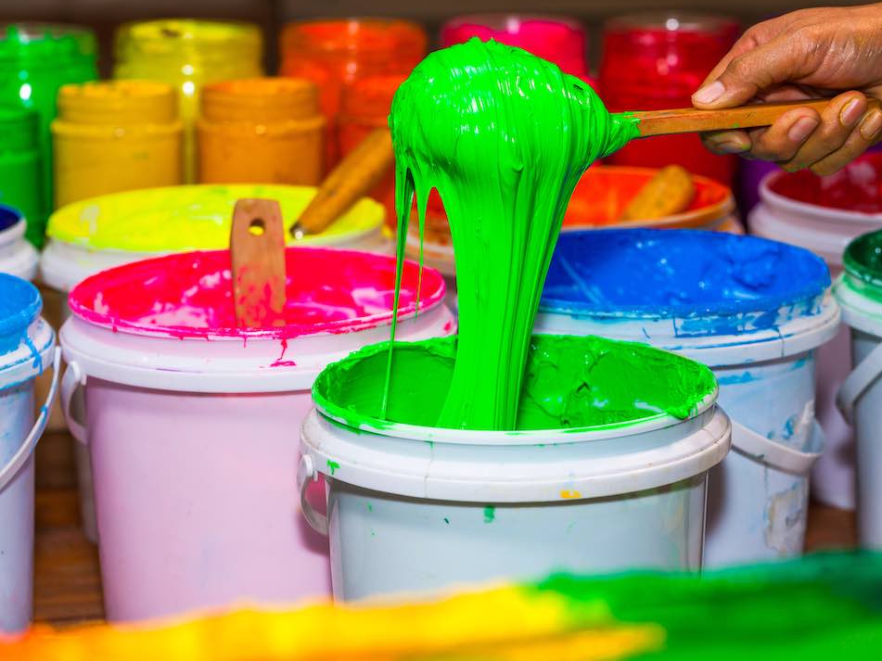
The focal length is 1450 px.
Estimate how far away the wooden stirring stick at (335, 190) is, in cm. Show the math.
Endpoints: (292, 236), (391, 137)
Physical size ~ 22.5 cm
Apparent size = sqrt((391 - 292)**2 + (236 - 137)**2) = 140 px
Distance = focal length * physical size / apparent size = 1450 * 22.5 / 140 = 233.0 cm
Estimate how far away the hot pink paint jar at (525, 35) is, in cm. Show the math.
Endpoints: (442, 28), (588, 67)
Physical size ~ 32.9 cm
Apparent size = sqrt((588 - 442)**2 + (67 - 28)**2) = 151 px
Distance = focal length * physical size / apparent size = 1450 * 32.9 / 151 = 315.9 cm
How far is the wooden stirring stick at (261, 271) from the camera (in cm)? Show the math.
Endpoints: (256, 198), (259, 327)
Physical size ~ 18.1 cm
Apparent size = sqrt((259 - 256)**2 + (327 - 198)**2) = 129 px
Distance = focal length * physical size / apparent size = 1450 * 18.1 / 129 = 203.4 cm
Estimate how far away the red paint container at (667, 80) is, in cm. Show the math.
Endpoints: (662, 13), (662, 167)
Physical size ~ 32.2 cm
Apparent size = 167 - 13 = 154 px
Distance = focal length * physical size / apparent size = 1450 * 32.2 / 154 = 303.2 cm
